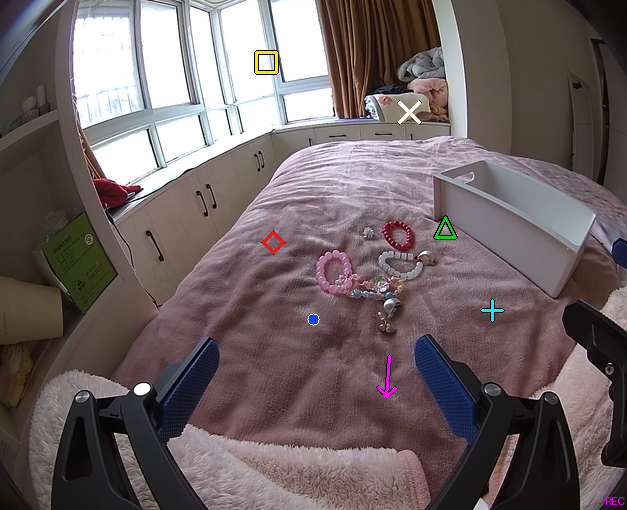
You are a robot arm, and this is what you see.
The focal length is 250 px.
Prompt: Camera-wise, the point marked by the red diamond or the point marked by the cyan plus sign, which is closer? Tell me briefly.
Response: The point marked by the cyan plus sign is the nearer one.

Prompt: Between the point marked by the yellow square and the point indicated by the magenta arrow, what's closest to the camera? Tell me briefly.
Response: The point indicated by the magenta arrow is nearer.

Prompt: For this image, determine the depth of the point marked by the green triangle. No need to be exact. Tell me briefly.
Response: Maybe 40 cm.

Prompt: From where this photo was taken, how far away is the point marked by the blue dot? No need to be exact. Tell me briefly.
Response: Somewhere near 29 cm.

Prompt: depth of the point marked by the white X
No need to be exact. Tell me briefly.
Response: Its depth is about 150 cm.

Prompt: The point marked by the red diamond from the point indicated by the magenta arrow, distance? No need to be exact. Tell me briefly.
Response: 31 cm

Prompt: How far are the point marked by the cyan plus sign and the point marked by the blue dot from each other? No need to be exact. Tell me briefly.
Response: About 23 cm.

